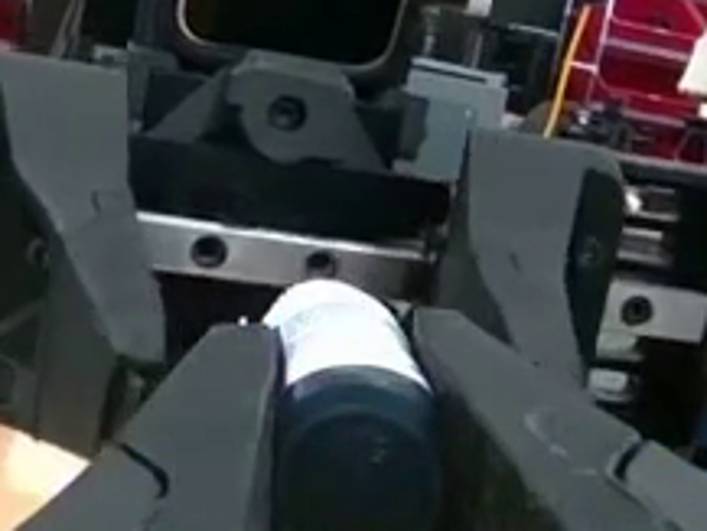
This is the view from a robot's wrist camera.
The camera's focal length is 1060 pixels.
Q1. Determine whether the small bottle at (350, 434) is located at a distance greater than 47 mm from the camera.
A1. Yes.

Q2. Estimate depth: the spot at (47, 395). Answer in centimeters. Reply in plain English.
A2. From where the picture was taken, the spot at (47, 395) is about 13.3 cm away.

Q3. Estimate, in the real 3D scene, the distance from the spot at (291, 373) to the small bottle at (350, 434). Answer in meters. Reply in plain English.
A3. Between the spot at (291, 373) and the small bottle at (350, 434), the distance is 0.009 m.

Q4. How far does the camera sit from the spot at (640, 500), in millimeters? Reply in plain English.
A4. The spot at (640, 500) has a depth from the camera of 70 mm.

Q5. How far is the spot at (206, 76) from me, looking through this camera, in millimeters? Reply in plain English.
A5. Measured from the camera, the spot at (206, 76) is 198 mm away.

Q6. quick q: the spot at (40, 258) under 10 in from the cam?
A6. Yes.

